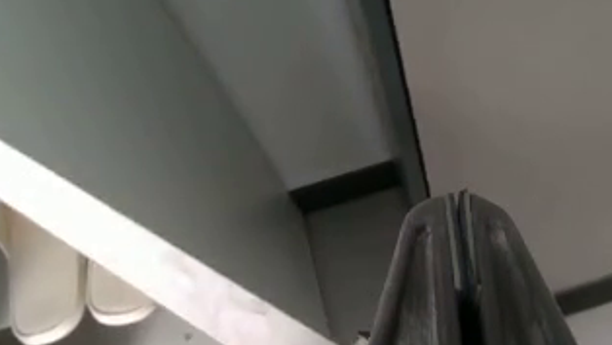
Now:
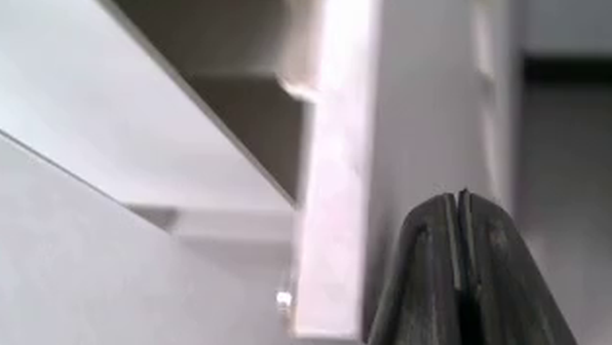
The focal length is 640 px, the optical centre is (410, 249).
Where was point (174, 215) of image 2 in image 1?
out of view
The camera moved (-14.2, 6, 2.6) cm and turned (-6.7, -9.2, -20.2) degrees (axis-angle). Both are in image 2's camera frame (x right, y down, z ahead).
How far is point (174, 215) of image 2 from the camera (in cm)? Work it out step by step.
Match in image 1: out of view, so can't triangulate
Estimated depth: about 101.8 cm
